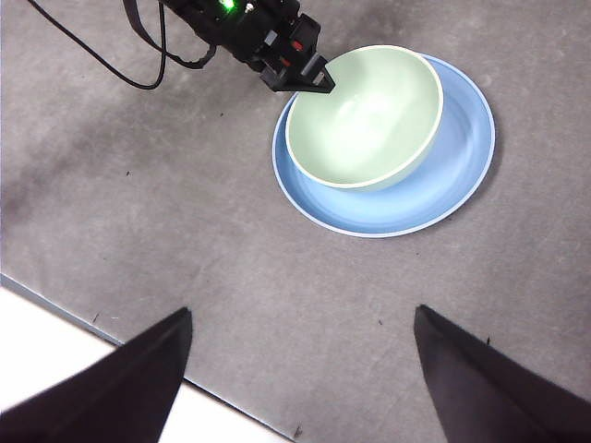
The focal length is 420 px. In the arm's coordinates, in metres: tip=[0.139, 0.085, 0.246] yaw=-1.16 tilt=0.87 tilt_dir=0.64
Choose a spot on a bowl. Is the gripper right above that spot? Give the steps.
Bowl: pixel (364, 116)
Going straight down, the gripper lands at: (380, 390)
Error right in the picture ≈ 0.006 m (measured in the arm's xy plane; from this camera angle, the point appears left of the landing spot)
Error up in the picture ≈ 0.248 m
Picture right, in the arm's axes = (cos(yaw), sin(yaw)) = (cos(-1.16), sin(-1.16)) = (0.399, -0.917)
Picture up, in the arm's axes = (-sin(yaw), cos(yaw)) = (0.917, 0.399)
Move = error right * picture right + error up * picture up = 0.006 * (0.399, -0.917) + 0.248 * (0.917, 0.399) = (0.230, 0.093) m
Goal = tip + move = (0.139, 0.085) + (0.230, 0.093) = (0.369, 0.178) m
Length of the move = sqrt(0.230^2 + 0.093^2) = 0.248 m
Lined up (within 0.02 m)? 0.248 >= 0.02, so no
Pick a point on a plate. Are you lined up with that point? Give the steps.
Plate: pixel (462, 176)
Going straight down, the gripper lands at: (380, 390)
Error right in the picture ≈ 0.085 m
Error up in the picture ≈ 0.173 m
Picture right, in the arm's axes = (cos(yaw), sin(yaw)) = (cos(-1.16), sin(-1.16)) = (0.399, -0.917)
Picture up, in the arm's axes = (-sin(yaw), cos(yaw)) = (0.917, 0.399)
Move = error right * picture right + error up * picture up = 0.085 * (0.399, -0.917) + 0.173 * (0.917, 0.399) = (0.193, -0.009) m
Goal = tip + move = (0.139, 0.085) + (0.193, -0.009) = (0.332, 0.076) m
Length of the move = sqrt(0.193^2 + (-0.009)^2) = 0.193 m
Lined up (within 0.02 m)? 0.193 >= 0.02, so no
